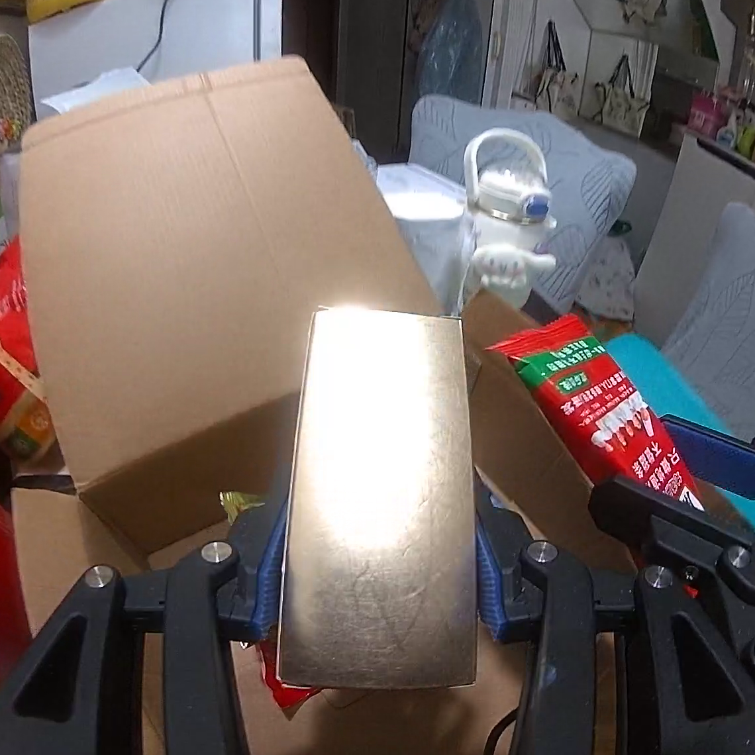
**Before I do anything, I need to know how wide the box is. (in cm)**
About 4.2 cm

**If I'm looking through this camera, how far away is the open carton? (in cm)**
About 18.9 cm

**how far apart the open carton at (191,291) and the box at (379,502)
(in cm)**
About 15.4 cm

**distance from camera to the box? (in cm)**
About 8.7 cm

